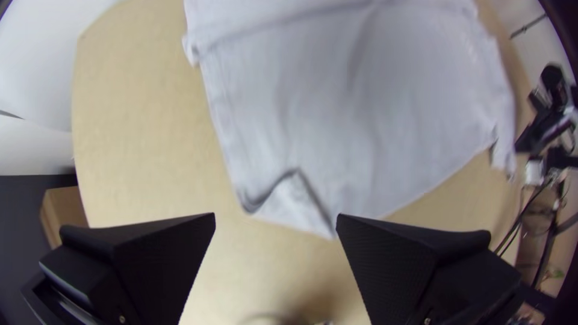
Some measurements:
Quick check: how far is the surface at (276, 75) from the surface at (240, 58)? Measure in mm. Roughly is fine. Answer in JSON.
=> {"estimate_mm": 50}
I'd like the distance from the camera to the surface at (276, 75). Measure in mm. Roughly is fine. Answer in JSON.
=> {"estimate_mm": 223}
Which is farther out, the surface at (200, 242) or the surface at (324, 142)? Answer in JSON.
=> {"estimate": "surface at (324, 142)"}
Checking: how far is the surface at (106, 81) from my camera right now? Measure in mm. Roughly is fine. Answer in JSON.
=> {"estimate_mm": 229}
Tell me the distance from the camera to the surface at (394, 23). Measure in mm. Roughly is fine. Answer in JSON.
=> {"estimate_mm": 220}
